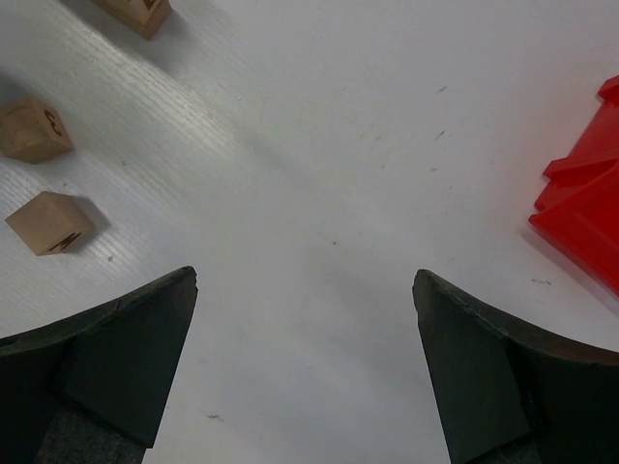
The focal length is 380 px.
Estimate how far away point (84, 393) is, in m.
0.080
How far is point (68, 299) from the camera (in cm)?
26.3
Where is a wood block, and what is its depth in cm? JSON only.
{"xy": [50, 222], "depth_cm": 23.5}
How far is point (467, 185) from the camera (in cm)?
30.7
